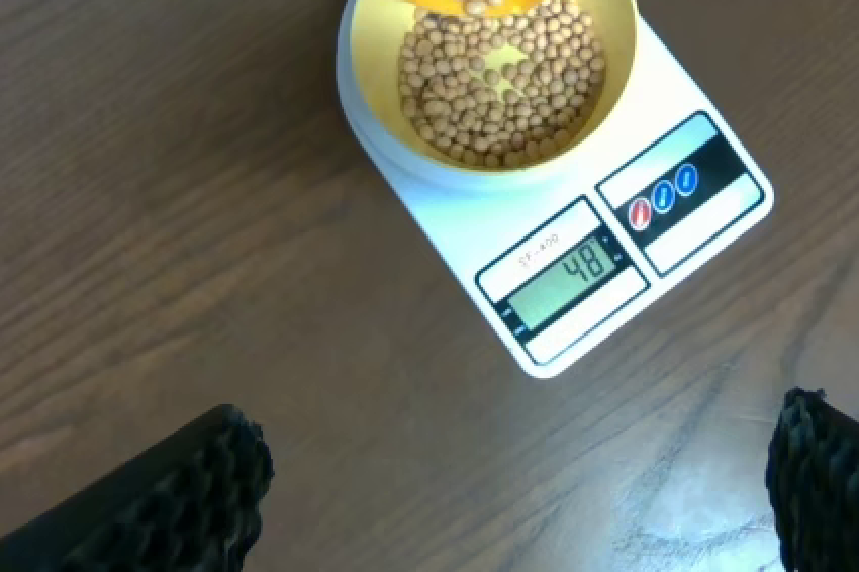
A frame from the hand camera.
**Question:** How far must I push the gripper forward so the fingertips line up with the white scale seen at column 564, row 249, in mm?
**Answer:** 205 mm or so.

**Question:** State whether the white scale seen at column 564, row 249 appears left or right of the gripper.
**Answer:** My answer: right.

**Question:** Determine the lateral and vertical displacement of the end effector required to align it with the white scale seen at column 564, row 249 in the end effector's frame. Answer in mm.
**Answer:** Move the gripper 23 mm right and 85 mm down.

